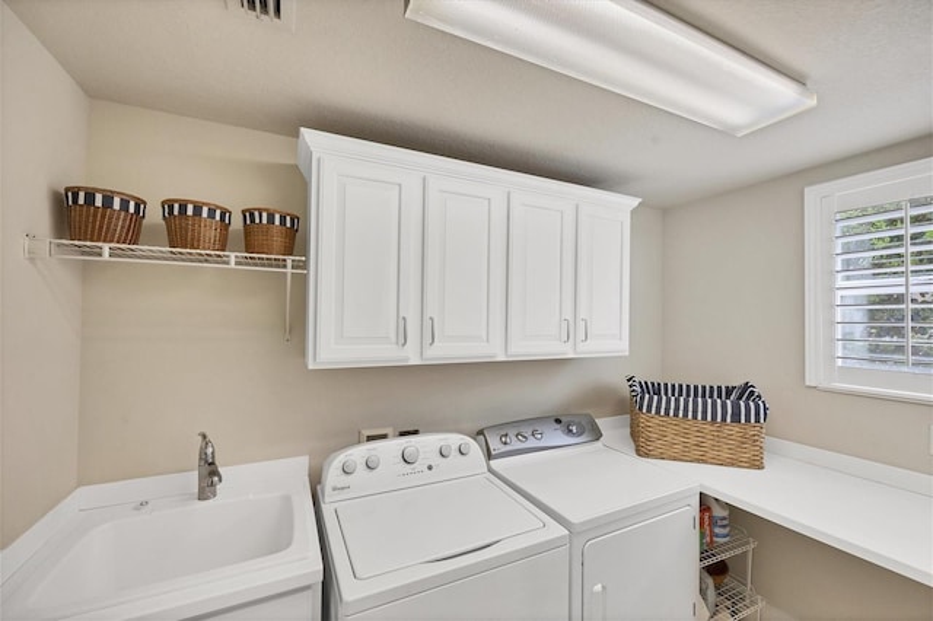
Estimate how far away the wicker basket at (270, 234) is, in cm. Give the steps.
Edges: (242, 227), (299, 227)
Physical span ≈ 21.1 cm
Span in the image = 299 - 242 = 57 px
Focal length ≈ 400 px
Depth = focal length · physical span / span in the image = 400 · 21.1 / 57 = 148.1 cm
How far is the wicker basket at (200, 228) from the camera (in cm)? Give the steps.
Edges: (162, 219), (231, 219)
Physical span ≈ 23.3 cm
Span in the image = 231 - 162 = 69 px
Depth = focal length · physical span / span in the image = 400 · 23.3 / 69 = 135.1 cm
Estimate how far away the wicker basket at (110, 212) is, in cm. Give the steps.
Edges: (65, 206), (146, 212)
Physical span ≈ 25.0 cm
Span in the image = √((146 - 65)² + (212 - 206)²) = 81 px
Depth = focal length · physical span / span in the image = 400 · 25.0 / 81 = 123.5 cm
